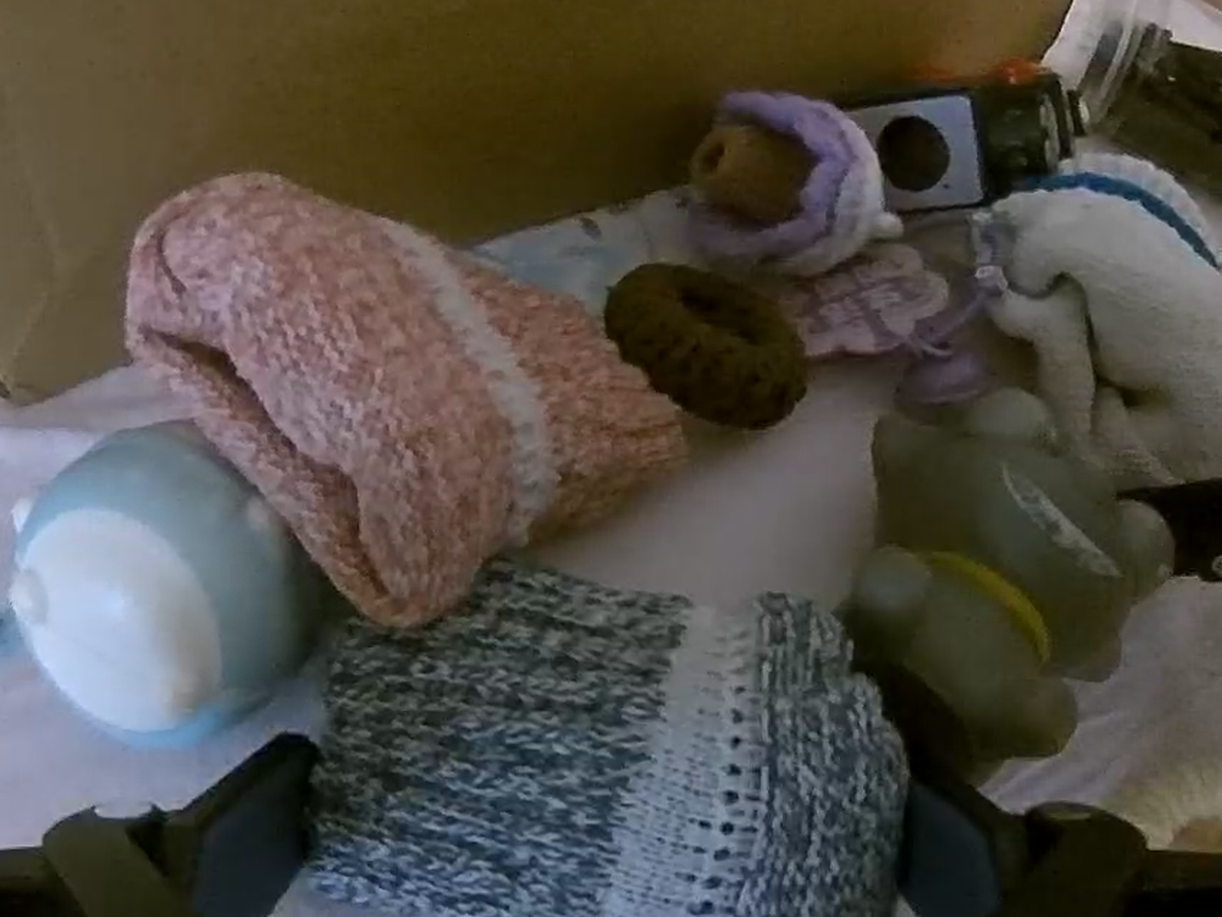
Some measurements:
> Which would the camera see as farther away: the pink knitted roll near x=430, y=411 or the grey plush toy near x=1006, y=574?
grey plush toy
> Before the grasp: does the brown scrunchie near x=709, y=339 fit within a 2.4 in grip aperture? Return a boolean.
true
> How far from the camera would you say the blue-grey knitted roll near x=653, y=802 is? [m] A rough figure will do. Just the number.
0.12
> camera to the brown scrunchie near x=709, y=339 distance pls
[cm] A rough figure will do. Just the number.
19
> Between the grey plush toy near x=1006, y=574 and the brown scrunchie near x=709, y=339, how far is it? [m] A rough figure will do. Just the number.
0.07
